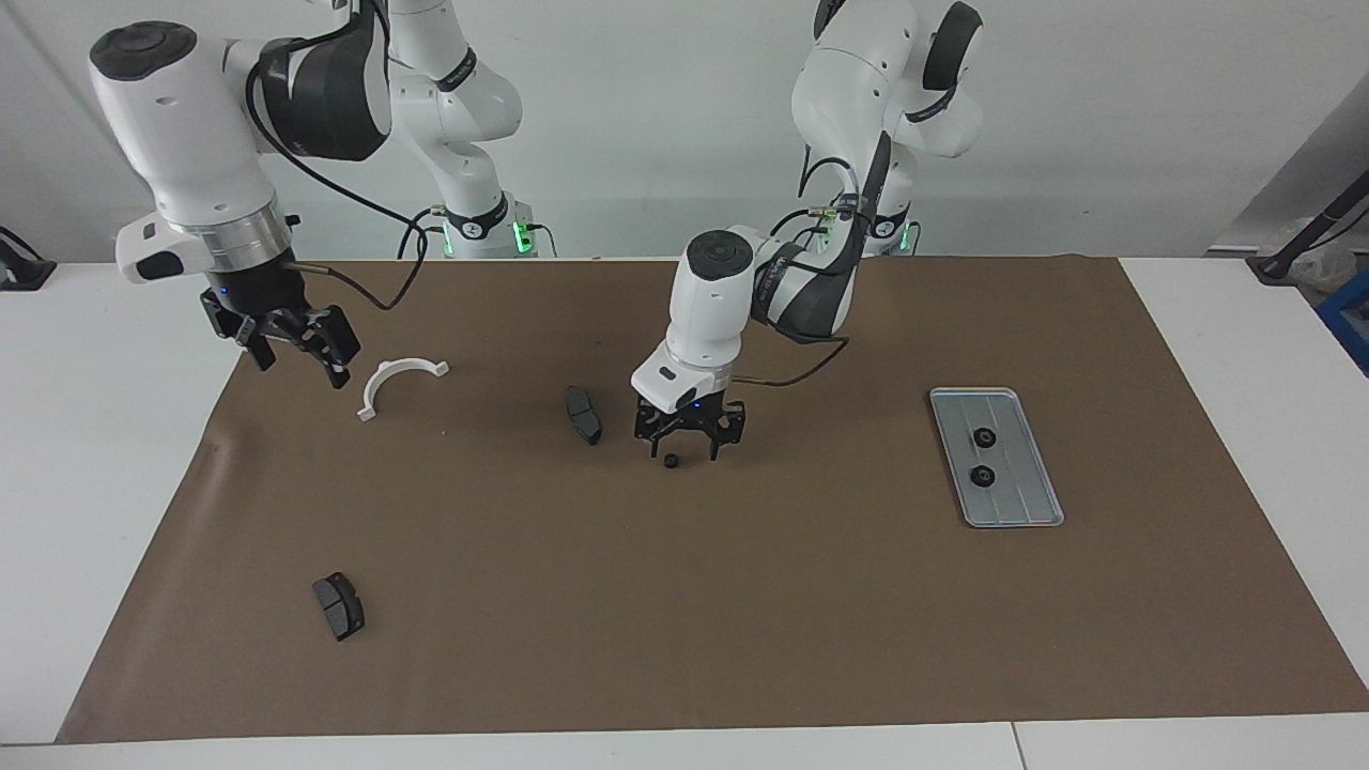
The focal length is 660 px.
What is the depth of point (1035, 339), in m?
1.139
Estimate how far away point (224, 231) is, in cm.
54.4
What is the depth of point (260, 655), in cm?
81.9
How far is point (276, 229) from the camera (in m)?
0.582
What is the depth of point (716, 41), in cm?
154.8
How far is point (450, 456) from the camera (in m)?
0.989
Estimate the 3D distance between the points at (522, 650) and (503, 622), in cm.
4.5
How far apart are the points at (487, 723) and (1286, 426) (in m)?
1.279
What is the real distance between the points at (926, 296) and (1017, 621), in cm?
57.8
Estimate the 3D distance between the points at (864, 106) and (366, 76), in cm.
50.6
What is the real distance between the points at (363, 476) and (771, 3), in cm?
130.7
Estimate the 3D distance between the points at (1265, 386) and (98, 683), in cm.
175.1
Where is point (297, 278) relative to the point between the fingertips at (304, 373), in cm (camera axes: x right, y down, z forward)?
4.7, -8.9, -9.2
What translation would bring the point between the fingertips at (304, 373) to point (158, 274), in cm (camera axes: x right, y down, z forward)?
-2.2, -8.0, -17.1
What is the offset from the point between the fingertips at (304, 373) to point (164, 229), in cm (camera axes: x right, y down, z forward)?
-1.6, -11.7, -17.3
